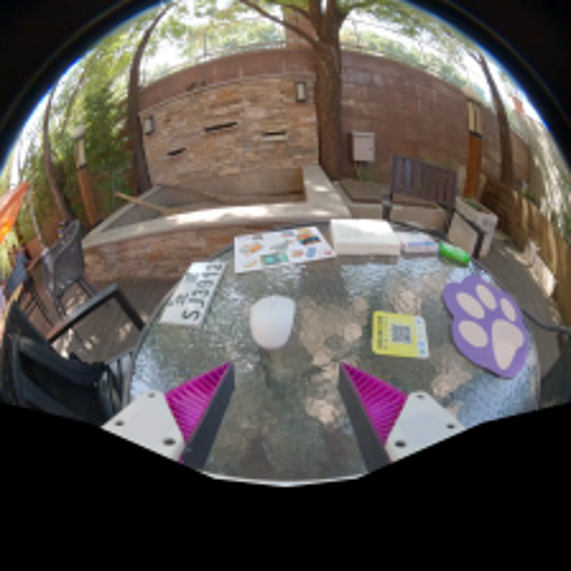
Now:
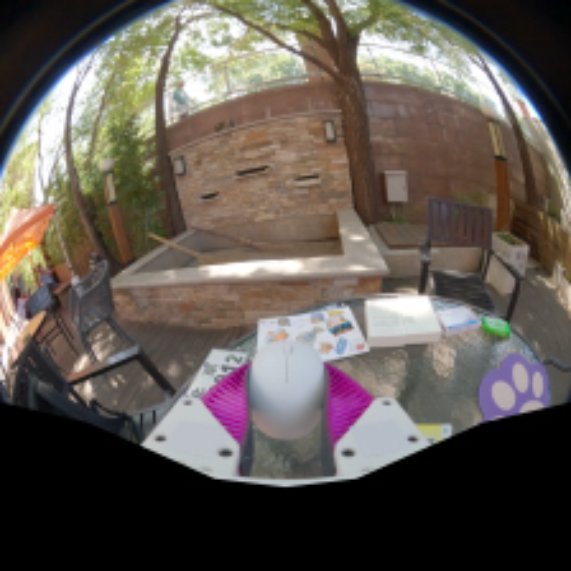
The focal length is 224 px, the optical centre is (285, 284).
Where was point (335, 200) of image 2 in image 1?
[300, 156]
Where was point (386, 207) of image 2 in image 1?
[351, 166]
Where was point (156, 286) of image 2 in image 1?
[125, 239]
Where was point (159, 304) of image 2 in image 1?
[127, 258]
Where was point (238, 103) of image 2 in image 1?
[211, 64]
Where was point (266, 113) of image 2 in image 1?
[238, 73]
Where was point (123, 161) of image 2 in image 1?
[95, 126]
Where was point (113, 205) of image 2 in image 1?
[82, 169]
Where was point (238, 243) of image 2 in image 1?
[202, 197]
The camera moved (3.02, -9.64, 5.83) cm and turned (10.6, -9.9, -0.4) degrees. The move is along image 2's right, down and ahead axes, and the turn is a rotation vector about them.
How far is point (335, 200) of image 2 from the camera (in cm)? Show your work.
Match in image 1: (300, 156)
Lens distortion: too large to triangulate
Depth ~ 280.2 cm
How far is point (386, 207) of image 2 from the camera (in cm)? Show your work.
Match in image 1: (351, 166)
Lens distortion: too large to triangulate
Depth ~ 292.8 cm
